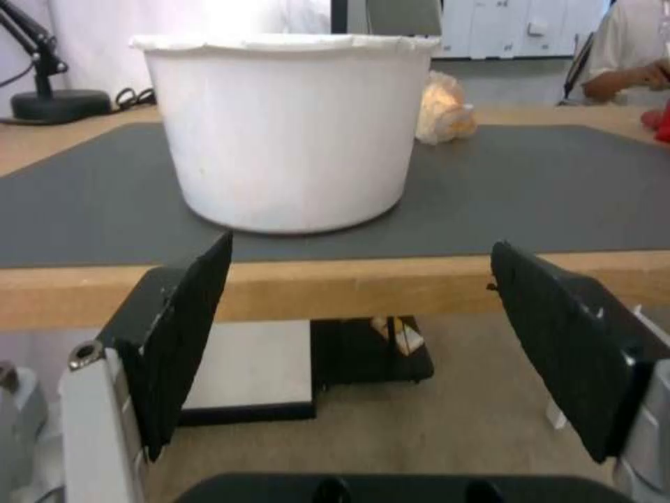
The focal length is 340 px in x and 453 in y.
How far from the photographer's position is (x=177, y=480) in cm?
96.0

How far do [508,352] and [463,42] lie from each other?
2.028m

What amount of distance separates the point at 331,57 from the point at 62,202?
0.835 feet

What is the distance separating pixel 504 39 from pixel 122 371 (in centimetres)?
324.1

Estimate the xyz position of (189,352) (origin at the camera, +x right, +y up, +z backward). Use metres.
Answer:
(-0.044, -0.023, -0.103)

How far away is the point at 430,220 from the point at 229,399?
0.982 metres

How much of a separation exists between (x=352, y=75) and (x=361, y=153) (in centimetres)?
4.1

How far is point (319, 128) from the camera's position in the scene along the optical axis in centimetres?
21.1

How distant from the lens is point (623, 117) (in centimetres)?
71.4

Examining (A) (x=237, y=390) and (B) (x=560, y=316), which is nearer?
(B) (x=560, y=316)

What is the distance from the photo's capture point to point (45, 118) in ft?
1.858

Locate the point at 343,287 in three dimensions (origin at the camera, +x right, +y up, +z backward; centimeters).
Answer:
(0.6, -1.6, -21.6)

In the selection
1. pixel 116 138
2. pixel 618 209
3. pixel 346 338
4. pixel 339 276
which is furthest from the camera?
pixel 346 338

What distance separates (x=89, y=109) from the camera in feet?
1.970

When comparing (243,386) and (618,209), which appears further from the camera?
(243,386)

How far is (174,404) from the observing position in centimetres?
9.5

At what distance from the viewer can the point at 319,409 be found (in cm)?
116.1

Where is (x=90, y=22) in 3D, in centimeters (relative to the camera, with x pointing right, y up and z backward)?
(-52.9, 37.6, -72.8)

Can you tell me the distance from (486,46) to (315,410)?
258.9 cm

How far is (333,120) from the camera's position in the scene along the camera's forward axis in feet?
0.695

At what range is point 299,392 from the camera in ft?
3.637

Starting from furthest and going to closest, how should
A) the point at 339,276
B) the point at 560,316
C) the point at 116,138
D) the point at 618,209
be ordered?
the point at 116,138
the point at 618,209
the point at 339,276
the point at 560,316
